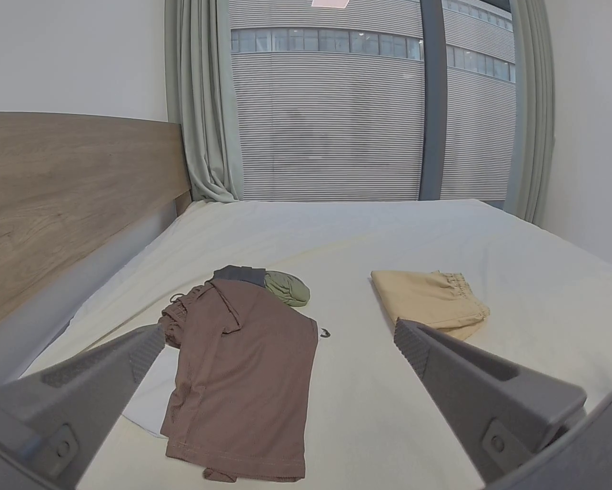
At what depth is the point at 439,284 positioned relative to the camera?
24.27 inches

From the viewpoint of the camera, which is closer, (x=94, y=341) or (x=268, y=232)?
(x=94, y=341)

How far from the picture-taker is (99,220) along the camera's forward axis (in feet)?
1.881

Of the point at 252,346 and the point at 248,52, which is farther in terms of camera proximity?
the point at 248,52

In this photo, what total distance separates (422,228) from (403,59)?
3.833ft

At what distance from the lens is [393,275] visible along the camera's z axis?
673mm

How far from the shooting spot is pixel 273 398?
36.3 cm

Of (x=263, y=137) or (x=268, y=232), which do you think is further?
(x=263, y=137)

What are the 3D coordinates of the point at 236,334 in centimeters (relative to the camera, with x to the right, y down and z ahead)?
(-12.4, 16.9, 44.5)

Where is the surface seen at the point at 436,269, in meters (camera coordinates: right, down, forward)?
(0.415, 0.085, 0.758)

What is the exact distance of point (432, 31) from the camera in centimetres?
118.8

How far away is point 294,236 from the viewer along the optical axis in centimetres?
96.7

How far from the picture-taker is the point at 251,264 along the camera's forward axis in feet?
2.454

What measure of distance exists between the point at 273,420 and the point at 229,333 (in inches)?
6.80

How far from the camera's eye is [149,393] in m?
0.308

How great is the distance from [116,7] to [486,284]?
1.610 meters

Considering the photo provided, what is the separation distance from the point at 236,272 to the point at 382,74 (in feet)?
5.059

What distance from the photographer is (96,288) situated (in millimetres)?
564

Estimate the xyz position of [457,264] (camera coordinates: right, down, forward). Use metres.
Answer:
(0.509, 0.077, 0.782)

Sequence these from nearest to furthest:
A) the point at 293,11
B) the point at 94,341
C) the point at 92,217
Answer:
the point at 94,341 → the point at 92,217 → the point at 293,11

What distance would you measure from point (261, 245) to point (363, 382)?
58.0 cm

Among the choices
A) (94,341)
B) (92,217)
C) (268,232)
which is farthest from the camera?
(268,232)

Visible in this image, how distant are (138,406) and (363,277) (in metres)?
0.609
